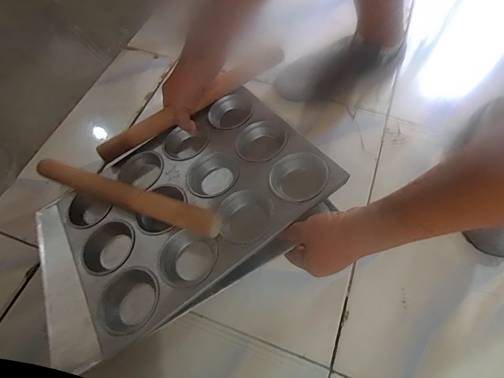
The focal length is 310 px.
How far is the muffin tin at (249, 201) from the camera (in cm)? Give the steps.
Edges: (97, 338), (349, 173)
True size ≈ 39.1 cm
Size in pixels = sqrt((349 - 97)^2 + (338 - 173)^2) = 301 px
Distance = focal length * true size / size in pixels = 310 * 39.1 / 301 = 40.3 cm
